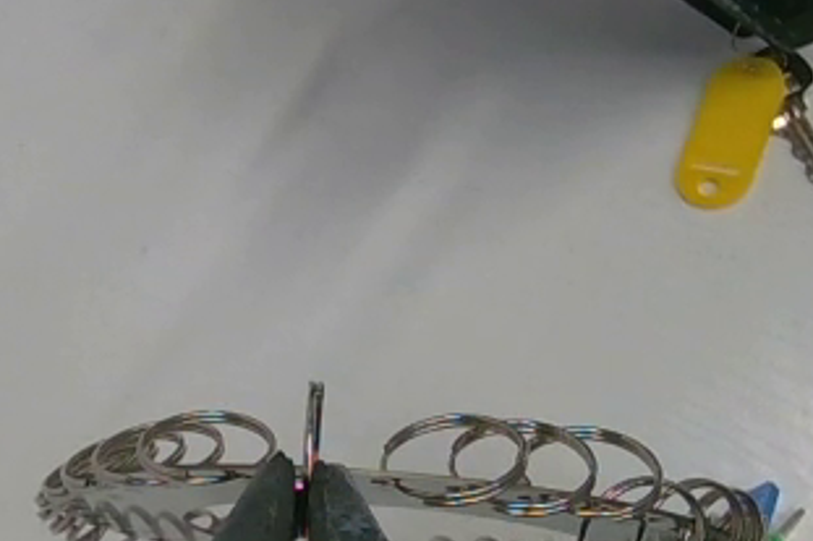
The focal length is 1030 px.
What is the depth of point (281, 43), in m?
0.380
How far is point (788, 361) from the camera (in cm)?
27.9
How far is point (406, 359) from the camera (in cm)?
32.3
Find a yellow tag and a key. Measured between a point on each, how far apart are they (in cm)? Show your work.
Yellow tag: at (746, 95), depth ≈ 30.4 cm
Key: at (798, 129), depth ≈ 29.7 cm
Difference across the image ≈ 1.7 cm
Depth difference = 30.4 - 29.7 = 0.7 cm
Distance = sqrt(difference across the image^2 + depth difference^2) = sqrt(1.7^2 + 0.7^2) = 1.8 cm
